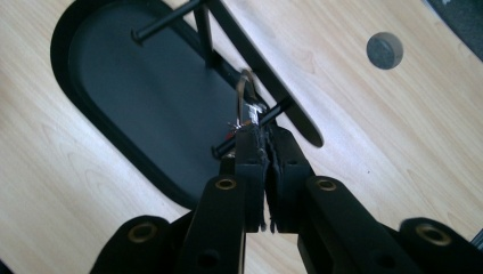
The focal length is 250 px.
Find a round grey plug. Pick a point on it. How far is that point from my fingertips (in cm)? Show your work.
Where the fingertips would meet: pixel (260, 151), depth ≈ 11.2 cm
Round grey plug: pixel (383, 48), depth ≈ 32.2 cm
Forward = object depth − fingertip depth = 32.2 − 11.2 = 21.0 cm
Right of the fingertips ≈ 17.7 cm
Down from the fingertips ≈ -12.2 cm
Distance = √(forward² + right² + down²) = √(21.0² + 17.7² + (-12.2)²) = 30.1 cm
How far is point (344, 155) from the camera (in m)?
0.311
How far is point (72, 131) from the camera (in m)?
0.298
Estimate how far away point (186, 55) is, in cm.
30.5
